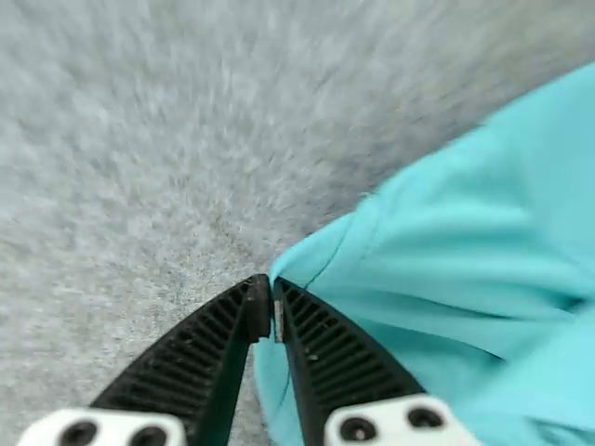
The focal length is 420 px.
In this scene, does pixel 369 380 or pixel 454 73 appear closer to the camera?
pixel 369 380

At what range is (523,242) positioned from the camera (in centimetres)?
15.2

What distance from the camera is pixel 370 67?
0.489 ft

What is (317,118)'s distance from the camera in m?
0.154

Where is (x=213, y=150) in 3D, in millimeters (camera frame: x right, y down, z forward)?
(-27, -25, 156)

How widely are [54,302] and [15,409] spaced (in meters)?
0.060

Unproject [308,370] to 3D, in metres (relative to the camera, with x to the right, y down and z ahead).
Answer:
(0.005, 0.033, 0.093)

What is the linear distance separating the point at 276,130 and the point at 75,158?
0.073 m

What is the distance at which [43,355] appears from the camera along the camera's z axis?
0.588 ft

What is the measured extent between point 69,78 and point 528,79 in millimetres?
161

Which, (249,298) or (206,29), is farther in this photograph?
(206,29)

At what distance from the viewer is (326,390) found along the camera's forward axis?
8.6cm

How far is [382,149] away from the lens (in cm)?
15.9

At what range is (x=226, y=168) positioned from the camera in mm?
158

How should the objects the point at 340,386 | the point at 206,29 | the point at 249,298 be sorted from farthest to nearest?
1. the point at 206,29
2. the point at 249,298
3. the point at 340,386

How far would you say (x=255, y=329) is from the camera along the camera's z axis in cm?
12.2

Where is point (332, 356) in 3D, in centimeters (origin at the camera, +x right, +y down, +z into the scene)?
(1.0, 3.1, 9.5)

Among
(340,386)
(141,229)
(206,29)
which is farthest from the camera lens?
(141,229)

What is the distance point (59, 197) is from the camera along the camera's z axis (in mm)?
157

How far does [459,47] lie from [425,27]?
1.5 centimetres

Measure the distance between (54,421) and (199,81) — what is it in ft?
0.367

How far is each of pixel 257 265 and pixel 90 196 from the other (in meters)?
0.068
